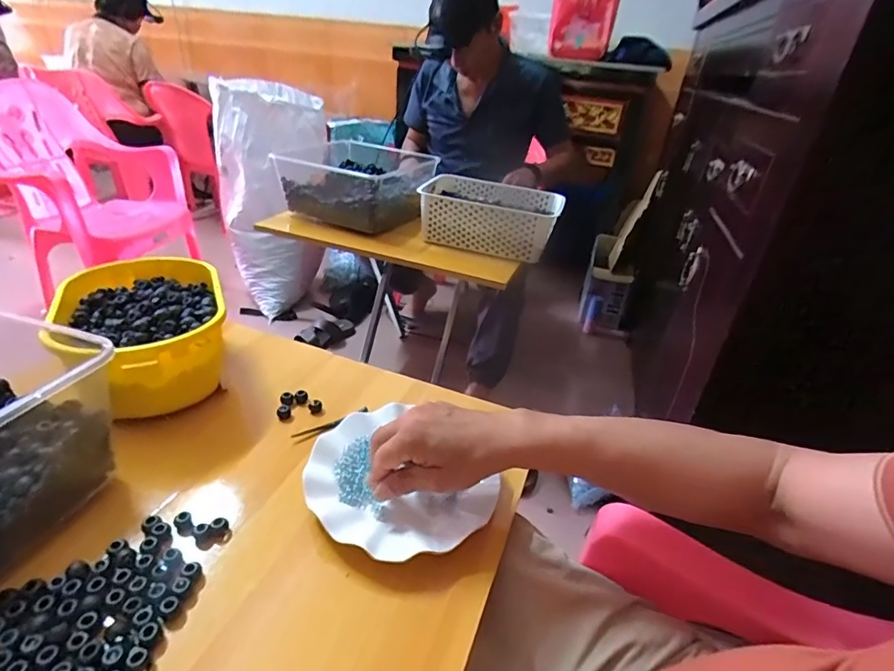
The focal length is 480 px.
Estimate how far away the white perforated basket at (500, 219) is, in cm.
110.4
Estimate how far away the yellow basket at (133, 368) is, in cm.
56.0
